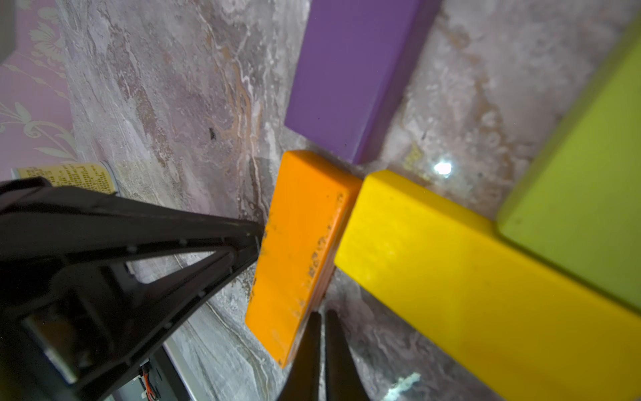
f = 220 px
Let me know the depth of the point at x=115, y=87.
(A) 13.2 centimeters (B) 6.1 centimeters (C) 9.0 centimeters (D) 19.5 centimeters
D
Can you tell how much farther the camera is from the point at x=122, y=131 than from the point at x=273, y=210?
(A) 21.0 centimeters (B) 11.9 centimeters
B
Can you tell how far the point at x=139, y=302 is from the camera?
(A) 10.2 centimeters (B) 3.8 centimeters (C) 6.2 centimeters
A
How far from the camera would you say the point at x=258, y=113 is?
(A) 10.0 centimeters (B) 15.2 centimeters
A
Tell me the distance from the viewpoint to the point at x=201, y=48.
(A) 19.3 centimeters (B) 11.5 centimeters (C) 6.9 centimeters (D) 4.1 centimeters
B
